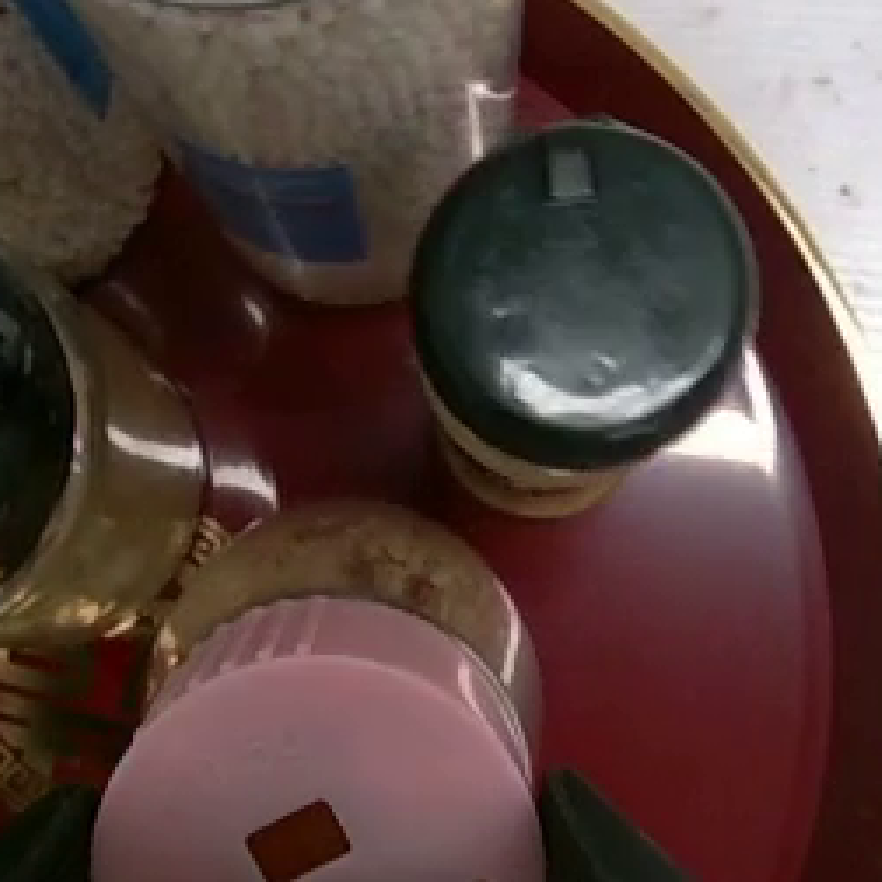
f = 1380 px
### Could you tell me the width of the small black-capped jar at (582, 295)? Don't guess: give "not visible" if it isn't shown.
Roughly 4.2 cm.

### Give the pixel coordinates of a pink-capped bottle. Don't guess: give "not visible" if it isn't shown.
(313, 855)

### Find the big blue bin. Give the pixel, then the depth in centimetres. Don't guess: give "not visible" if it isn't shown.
not visible

